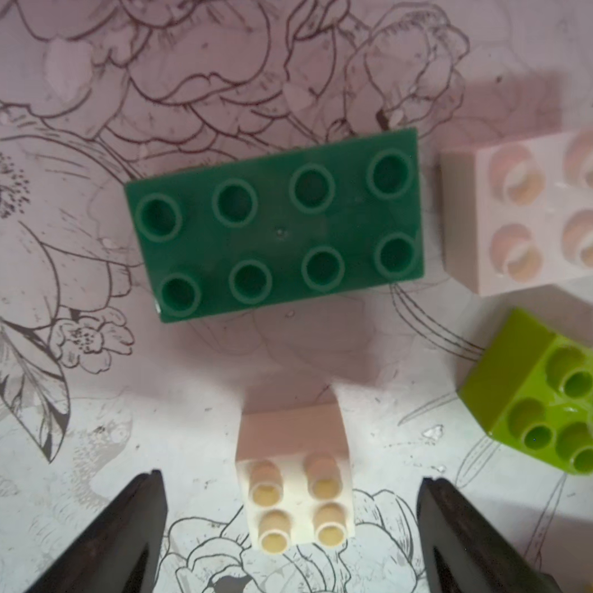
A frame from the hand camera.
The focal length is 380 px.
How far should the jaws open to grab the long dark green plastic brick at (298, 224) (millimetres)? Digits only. 31
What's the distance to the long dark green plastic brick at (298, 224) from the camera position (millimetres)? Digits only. 83
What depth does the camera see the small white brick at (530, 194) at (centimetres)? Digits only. 7.8
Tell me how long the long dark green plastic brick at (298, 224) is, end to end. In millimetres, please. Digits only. 61
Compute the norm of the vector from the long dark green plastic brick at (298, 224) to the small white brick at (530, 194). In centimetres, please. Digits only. 4.9
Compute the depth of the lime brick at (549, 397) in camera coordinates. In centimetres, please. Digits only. 10.0
